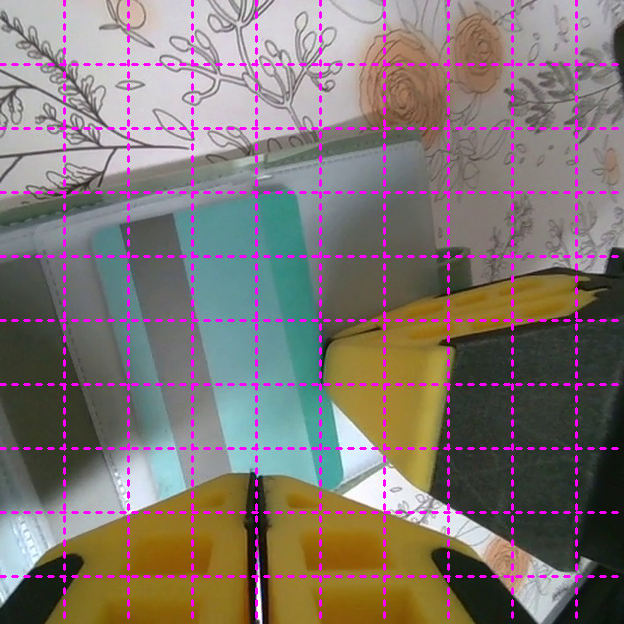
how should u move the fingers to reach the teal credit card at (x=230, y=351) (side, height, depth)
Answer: left: 0.6 cm, up: 1.0 cm and forward: 3.7 cm
